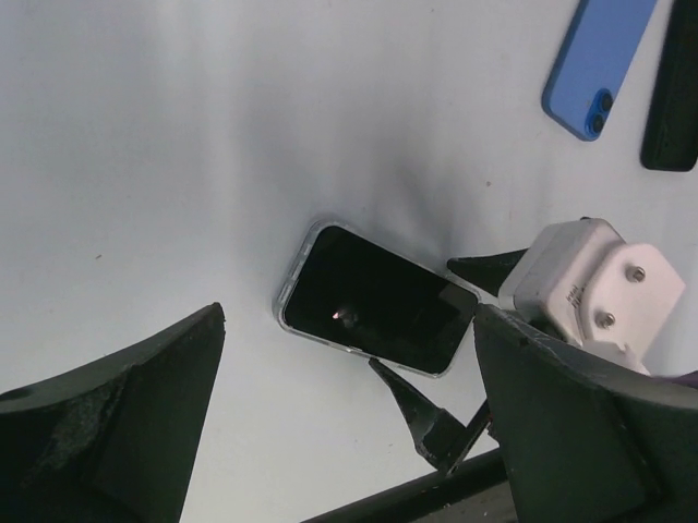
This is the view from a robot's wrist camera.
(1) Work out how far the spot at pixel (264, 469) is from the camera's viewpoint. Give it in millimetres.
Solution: That's 288 mm.
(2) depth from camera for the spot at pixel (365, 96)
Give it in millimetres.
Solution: Close to 254 mm.
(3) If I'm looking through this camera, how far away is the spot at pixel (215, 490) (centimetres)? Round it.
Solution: Its depth is about 27 cm.
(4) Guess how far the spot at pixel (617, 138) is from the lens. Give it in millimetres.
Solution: 368 mm, roughly.
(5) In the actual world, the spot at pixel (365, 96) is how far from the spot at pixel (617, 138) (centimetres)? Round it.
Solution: approx 25 cm
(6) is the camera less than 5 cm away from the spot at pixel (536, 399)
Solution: No.
